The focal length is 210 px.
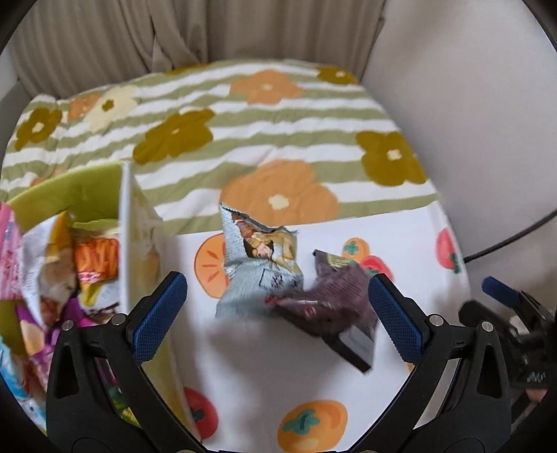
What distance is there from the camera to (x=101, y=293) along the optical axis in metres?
0.143

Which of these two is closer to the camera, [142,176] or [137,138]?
[142,176]

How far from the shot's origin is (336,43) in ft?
2.963

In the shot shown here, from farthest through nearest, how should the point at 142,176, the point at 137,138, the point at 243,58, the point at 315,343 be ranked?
the point at 243,58 > the point at 137,138 > the point at 142,176 > the point at 315,343

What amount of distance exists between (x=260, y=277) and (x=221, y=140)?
1.751 ft

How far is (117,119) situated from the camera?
61.9 centimetres

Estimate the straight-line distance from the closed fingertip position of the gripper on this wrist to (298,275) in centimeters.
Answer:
6.6

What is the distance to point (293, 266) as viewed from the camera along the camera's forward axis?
192mm

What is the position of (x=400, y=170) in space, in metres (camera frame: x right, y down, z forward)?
(0.396, -0.141, 0.608)

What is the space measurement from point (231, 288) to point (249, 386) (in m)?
0.125

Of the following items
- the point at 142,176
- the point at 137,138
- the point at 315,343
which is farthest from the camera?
the point at 137,138

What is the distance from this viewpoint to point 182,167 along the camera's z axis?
0.537 m

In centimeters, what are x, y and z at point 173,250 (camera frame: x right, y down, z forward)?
(-13.7, 4.7, 25.5)

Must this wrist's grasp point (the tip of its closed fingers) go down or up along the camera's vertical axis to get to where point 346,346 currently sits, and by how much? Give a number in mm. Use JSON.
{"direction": "down", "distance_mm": 77}

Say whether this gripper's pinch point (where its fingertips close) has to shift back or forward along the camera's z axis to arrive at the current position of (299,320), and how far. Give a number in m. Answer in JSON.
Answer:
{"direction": "forward", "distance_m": 0.039}

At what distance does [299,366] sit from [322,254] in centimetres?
13.5

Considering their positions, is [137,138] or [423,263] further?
[137,138]

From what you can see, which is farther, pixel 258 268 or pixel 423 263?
pixel 423 263

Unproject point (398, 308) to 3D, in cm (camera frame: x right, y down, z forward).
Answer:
(5.1, 4.0, 7.4)

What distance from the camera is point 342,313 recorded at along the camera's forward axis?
168 mm

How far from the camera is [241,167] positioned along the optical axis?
56.0 cm

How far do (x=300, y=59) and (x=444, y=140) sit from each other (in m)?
0.869

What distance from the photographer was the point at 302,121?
0.697m

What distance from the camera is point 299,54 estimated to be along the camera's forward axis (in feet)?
3.157

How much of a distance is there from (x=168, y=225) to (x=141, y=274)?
1.038ft

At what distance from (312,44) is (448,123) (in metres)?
0.823

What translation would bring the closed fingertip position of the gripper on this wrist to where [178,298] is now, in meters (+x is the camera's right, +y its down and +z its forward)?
(-0.050, 0.007, -0.036)
